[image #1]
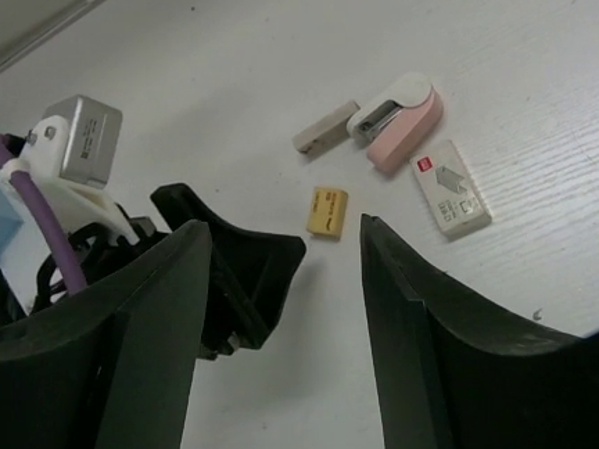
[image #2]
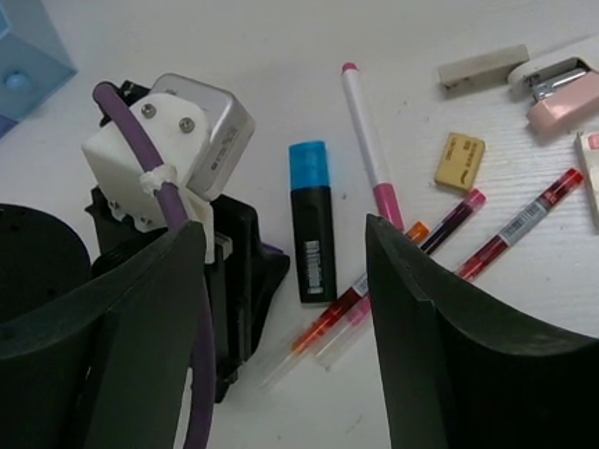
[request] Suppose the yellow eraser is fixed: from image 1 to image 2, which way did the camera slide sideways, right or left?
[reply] Left
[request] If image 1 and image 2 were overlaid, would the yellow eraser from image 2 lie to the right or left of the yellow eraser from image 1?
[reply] Right
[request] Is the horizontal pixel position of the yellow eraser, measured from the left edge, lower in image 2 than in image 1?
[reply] No
